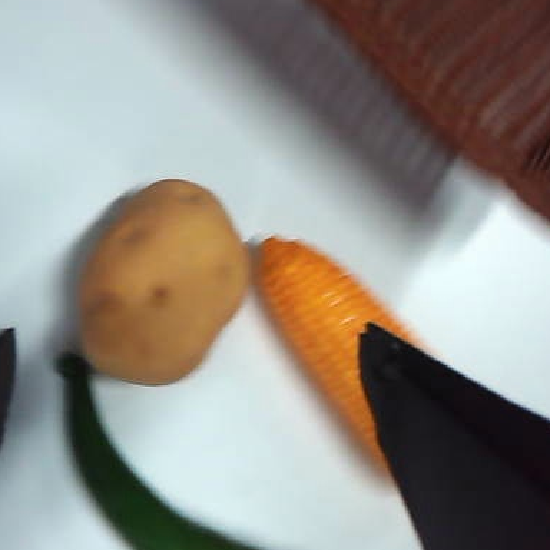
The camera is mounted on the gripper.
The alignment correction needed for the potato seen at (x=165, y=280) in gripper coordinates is 0.4 inches to the left and 1.6 inches down.
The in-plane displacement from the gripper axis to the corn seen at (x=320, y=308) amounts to 2.3 inches to the right and 2.6 inches down.
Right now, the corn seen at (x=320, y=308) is 6.5 inches from the gripper tips.
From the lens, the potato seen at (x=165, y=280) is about 10.1 inches away.
